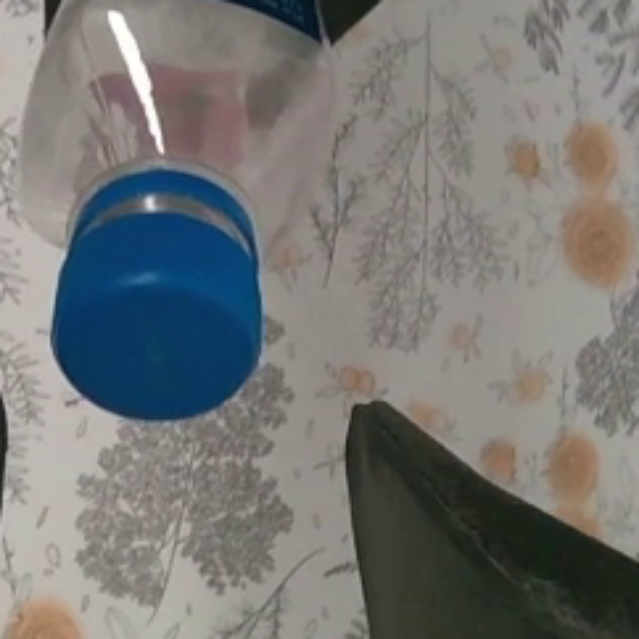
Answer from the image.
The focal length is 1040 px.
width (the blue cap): 3 cm
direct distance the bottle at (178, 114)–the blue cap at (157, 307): 4 cm
